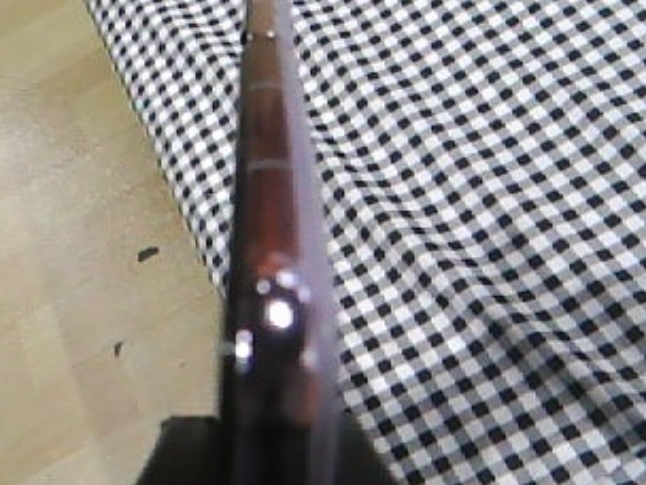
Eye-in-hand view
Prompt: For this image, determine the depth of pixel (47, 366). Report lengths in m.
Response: 1.48 m

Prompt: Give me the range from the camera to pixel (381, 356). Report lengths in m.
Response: 0.76 m

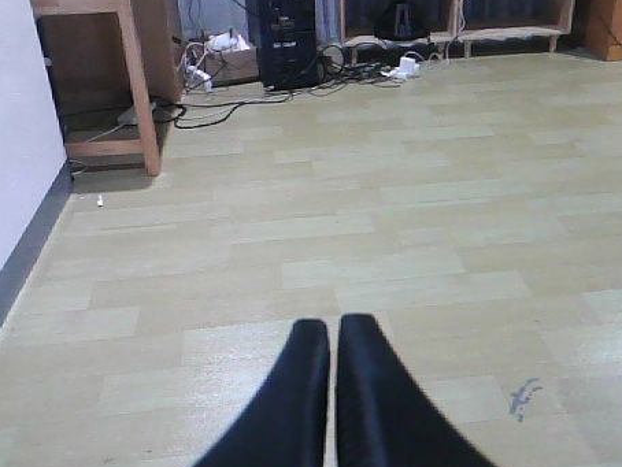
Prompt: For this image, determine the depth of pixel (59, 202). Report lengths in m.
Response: 2.13 m

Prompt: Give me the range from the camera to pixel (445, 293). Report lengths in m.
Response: 1.67 m

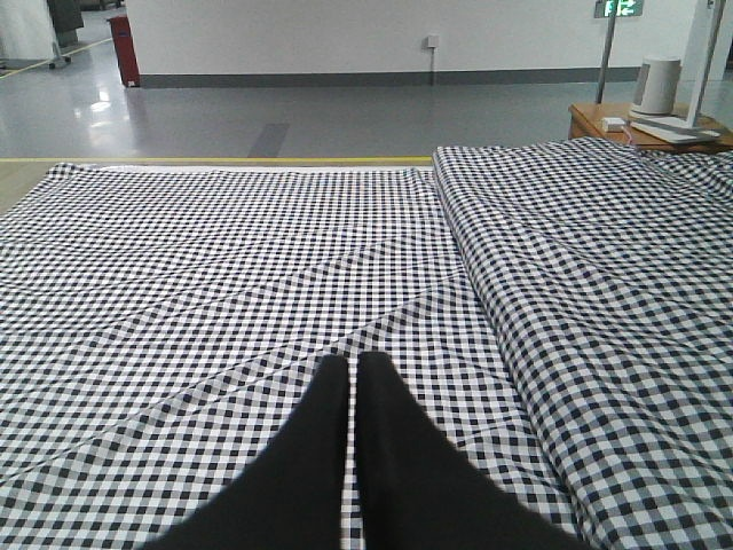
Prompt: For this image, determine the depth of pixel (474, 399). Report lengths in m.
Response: 0.74 m

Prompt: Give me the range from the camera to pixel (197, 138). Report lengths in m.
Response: 3.67 m

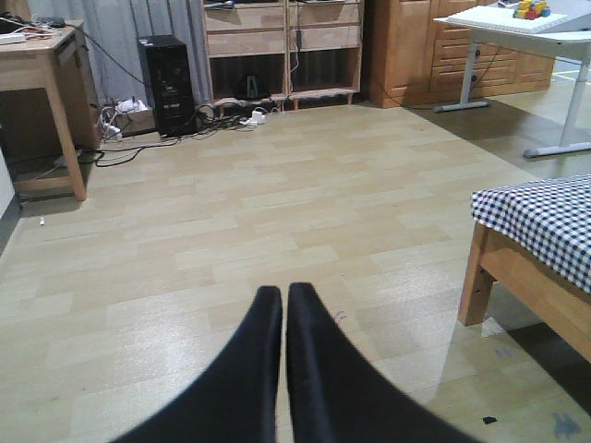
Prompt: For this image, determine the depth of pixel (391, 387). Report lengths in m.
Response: 0.07 m

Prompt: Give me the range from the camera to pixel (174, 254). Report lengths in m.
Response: 1.81 m

